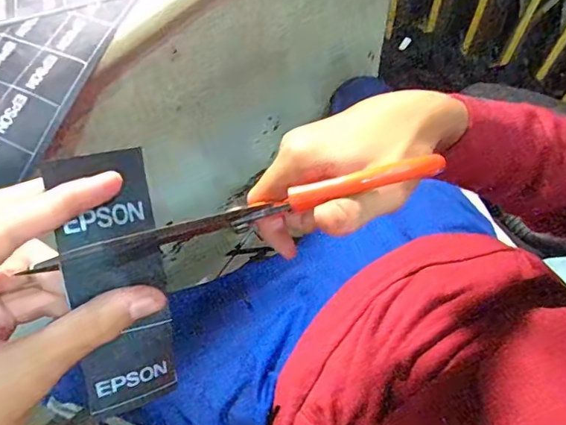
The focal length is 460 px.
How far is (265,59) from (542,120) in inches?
14.74

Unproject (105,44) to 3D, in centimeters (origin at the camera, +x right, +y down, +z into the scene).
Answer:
(-14.1, -13.4, 37.3)

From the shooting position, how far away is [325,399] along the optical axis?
1.336ft

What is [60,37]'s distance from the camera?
0.37m

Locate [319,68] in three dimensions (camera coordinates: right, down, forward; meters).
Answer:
(0.058, -0.221, 0.710)

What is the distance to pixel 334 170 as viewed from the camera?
253 mm

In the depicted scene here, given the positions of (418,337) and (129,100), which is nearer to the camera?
(418,337)

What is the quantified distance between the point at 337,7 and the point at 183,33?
0.28 metres

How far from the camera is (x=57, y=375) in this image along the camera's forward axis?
18.2cm

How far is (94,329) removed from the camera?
188 mm

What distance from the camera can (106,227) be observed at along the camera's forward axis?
0.20 meters

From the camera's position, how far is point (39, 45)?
37.2 cm

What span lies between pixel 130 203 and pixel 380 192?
118 mm

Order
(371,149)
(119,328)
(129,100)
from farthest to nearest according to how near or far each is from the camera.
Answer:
(129,100) > (371,149) > (119,328)

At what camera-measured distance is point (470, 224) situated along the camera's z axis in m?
0.49

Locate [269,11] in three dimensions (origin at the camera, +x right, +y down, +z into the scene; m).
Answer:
(-0.014, -0.226, 0.520)

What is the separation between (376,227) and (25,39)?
360 mm

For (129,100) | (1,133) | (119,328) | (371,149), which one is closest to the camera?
(119,328)

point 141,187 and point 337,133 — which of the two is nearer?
point 141,187

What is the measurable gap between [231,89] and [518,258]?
378mm

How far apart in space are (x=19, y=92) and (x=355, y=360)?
34.4 centimetres

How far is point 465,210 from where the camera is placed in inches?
19.40

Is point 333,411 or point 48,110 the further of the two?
point 333,411
